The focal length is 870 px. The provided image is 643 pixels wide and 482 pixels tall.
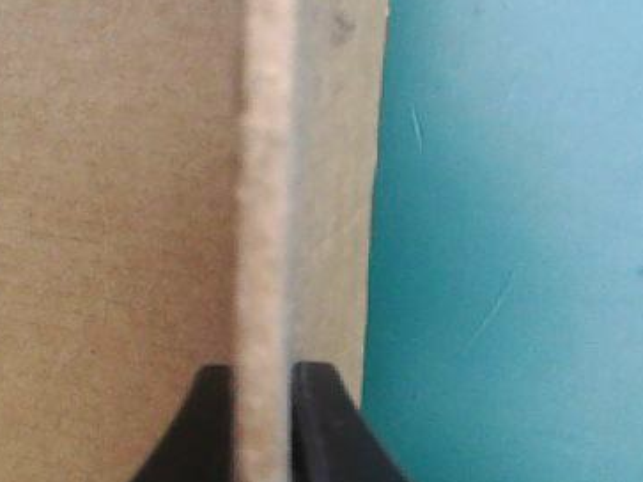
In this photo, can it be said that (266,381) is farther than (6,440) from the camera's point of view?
No

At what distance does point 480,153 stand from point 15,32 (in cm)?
13.4

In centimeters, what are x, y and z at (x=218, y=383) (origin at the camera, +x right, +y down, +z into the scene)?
(-1.3, 1.8, 11.1)

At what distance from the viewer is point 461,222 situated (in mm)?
261

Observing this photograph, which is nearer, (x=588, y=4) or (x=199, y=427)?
(x=199, y=427)

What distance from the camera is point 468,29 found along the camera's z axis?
10.05 inches

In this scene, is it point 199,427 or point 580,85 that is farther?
point 580,85

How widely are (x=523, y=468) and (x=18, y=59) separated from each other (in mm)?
180

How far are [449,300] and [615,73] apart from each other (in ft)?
0.260

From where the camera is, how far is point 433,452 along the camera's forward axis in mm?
268

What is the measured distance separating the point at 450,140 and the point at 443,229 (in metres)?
0.026

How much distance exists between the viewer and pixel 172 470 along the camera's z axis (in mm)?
90

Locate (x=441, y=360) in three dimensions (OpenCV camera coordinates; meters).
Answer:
(0.035, 0.035, 0.265)

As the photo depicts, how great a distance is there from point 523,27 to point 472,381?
10.4 cm

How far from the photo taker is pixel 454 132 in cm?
25.9

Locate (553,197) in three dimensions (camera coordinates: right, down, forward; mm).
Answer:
(66, -13, 256)

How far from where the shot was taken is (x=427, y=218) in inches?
10.31

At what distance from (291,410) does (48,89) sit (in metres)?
0.125

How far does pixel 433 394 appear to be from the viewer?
266 mm

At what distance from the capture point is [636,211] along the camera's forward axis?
25.3 centimetres

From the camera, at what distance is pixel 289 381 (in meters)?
0.108
